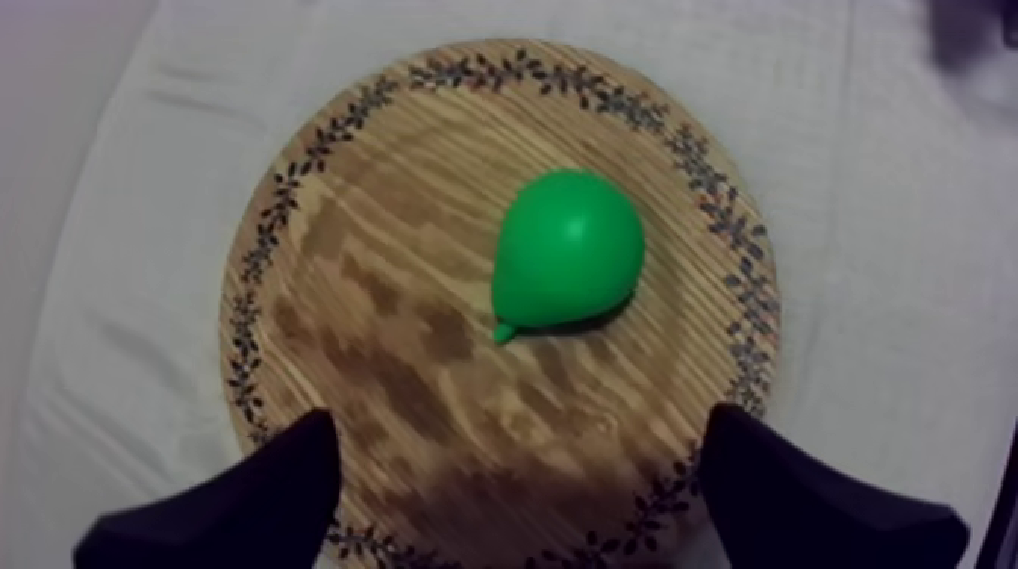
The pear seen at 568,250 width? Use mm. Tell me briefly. A gripper closing on the pear seen at 568,250 needs an opening of about 70 mm.
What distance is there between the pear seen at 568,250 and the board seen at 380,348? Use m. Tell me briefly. Between the pear seen at 568,250 and the board seen at 380,348, the distance is 0.134 m.
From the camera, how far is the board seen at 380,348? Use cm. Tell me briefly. The range from the camera to the board seen at 380,348 is 33.1 cm.
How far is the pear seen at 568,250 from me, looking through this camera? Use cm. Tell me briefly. The pear seen at 568,250 has a depth from the camera of 25.6 cm.
